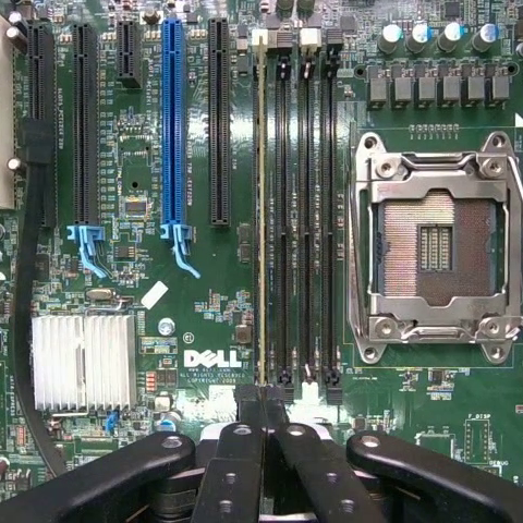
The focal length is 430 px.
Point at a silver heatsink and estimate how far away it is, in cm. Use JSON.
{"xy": [83, 353], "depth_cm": 19.2}
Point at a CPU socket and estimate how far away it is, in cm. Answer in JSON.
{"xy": [436, 218], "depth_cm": 18.9}
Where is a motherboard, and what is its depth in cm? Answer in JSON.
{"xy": [342, 155], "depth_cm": 19.3}
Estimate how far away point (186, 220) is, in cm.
19.7
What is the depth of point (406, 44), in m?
0.189
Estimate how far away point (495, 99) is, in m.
0.185
